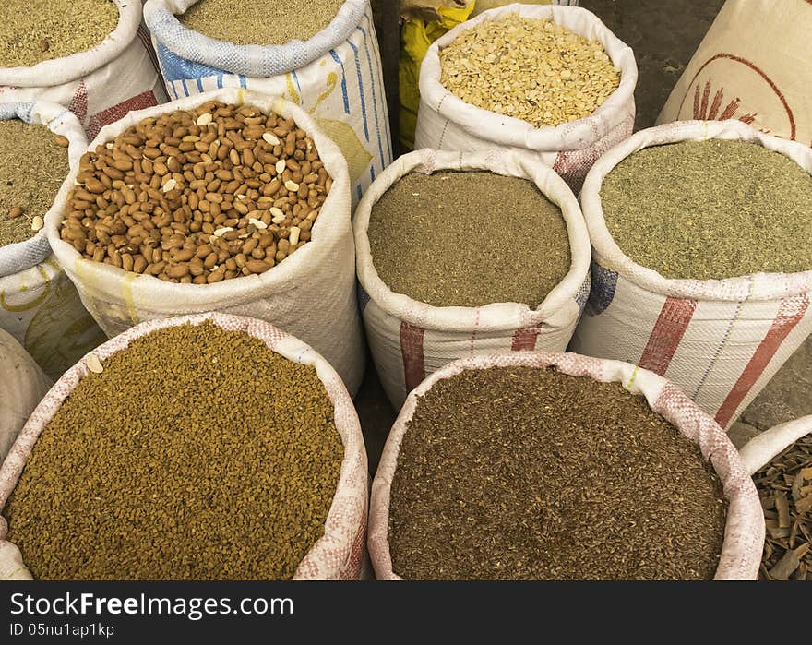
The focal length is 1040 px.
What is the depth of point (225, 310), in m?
1.13
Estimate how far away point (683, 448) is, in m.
1.07
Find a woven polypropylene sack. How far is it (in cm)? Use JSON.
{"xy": [659, 401], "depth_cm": 109.5}
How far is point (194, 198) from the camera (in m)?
1.16
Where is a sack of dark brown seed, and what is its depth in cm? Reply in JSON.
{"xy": [560, 477], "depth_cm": 103.1}
